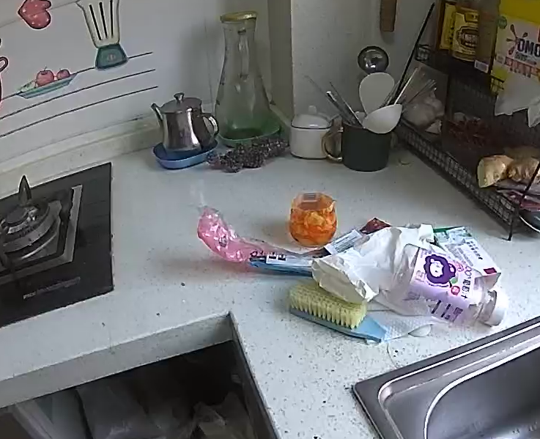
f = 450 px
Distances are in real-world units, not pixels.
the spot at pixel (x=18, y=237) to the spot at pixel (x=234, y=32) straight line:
513 mm.
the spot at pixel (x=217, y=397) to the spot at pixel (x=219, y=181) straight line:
449 mm.
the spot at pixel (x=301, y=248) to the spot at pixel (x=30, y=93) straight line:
663 mm.
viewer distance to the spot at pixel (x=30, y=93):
812 mm.
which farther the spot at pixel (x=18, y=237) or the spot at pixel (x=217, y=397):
The spot at pixel (x=217, y=397).
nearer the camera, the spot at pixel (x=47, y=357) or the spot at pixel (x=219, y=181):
The spot at pixel (x=47, y=357).
